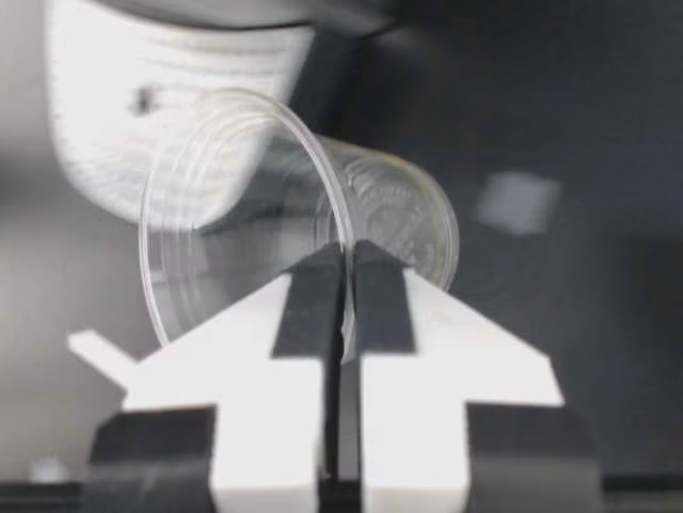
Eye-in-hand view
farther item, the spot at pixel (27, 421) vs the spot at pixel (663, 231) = the spot at pixel (27, 421)
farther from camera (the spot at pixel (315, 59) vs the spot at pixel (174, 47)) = the spot at pixel (174, 47)
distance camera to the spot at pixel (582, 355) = 22 cm
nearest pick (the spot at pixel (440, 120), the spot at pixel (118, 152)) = the spot at pixel (440, 120)
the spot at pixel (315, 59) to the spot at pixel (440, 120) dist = 5 cm
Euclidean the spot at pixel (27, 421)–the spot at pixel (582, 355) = 40 cm
